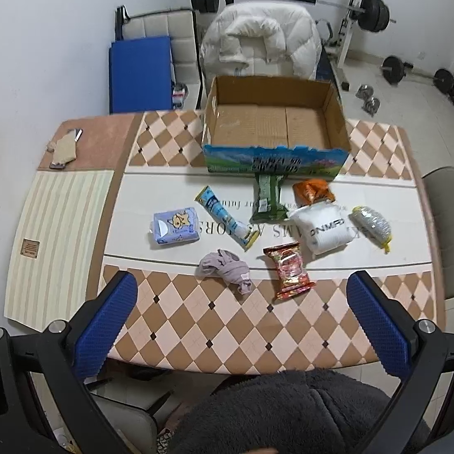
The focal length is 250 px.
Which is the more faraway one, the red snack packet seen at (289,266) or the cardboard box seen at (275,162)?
the cardboard box

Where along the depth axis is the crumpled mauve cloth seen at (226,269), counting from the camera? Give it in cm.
48.4 cm

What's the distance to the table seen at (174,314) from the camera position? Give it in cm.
47.2 cm

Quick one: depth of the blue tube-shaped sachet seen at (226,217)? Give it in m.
0.541 m

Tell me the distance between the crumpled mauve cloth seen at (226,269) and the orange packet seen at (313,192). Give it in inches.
10.0 in

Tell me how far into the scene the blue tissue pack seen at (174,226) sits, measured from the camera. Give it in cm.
53.5 cm

